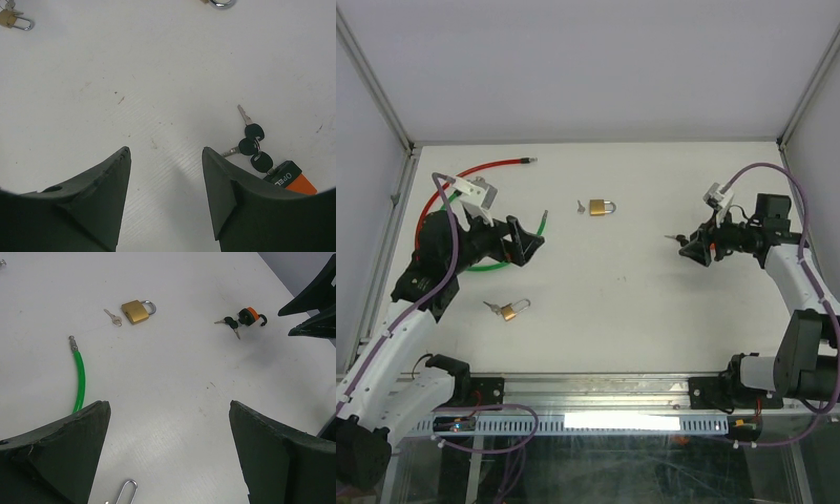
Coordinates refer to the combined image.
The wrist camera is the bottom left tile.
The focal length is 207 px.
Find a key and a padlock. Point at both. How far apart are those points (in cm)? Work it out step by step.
Key: at (112, 316), depth ≈ 42.1 cm
Padlock: at (137, 311), depth ≈ 42.8 cm
Offset in the image plane ≈ 5.2 cm
Depth offset = 42.8 − 42.1 = 0.7 cm
Total distance = √(offset in the image plane² + depth offset²) = √(5.2² + 0.7²) = 5.2 cm
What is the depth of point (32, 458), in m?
0.068
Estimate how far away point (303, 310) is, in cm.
40.9
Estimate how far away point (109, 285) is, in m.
0.451
